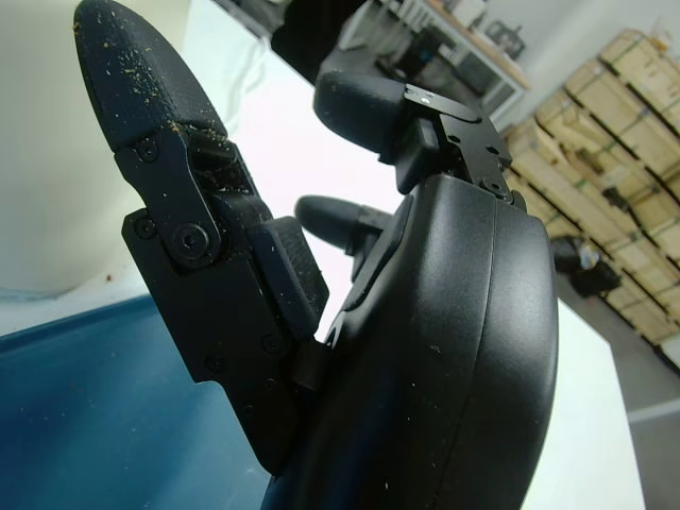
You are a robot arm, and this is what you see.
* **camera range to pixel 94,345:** 17 centimetres
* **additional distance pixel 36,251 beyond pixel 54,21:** 5 centimetres
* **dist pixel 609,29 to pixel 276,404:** 375 centimetres
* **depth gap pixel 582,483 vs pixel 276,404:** 25 centimetres
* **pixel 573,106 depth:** 236 centimetres
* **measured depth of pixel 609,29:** 247 centimetres
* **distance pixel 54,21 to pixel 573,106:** 311 centimetres
